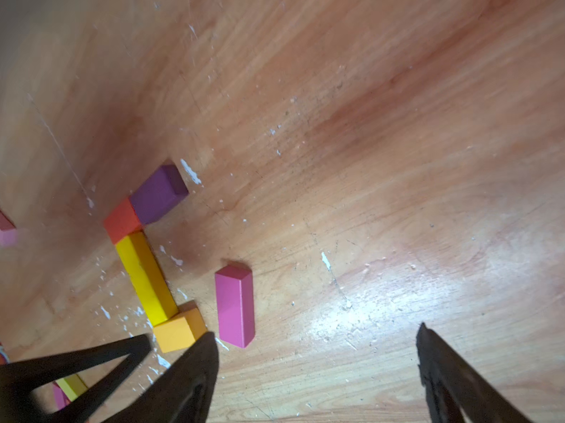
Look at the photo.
1. open gripper how much for the long yellow bar at column 134, row 250 (cm)? Just the number.
3.3
2. From this photo, how wide is the pink block at column 233, row 284 (cm)? Just the number.
3.2
3. Based on this photo, what's the distance between the orange rectangular block at column 122, row 224 and the long yellow bar at column 134, row 250 (cm)? Just the number.
2.8
4. What is the real-world size of the long yellow bar at column 134, row 250 at its longest (cm)? Just the number.
9.0
5. Compare the purple rectangular block at column 162, row 191 with the long yellow bar at column 134, row 250: which one is closer to the camera?
purple rectangular block
6. Find the distance between the orange rectangular block at column 122, row 224 and the camera. I need it in cm. Just the number.
24.3
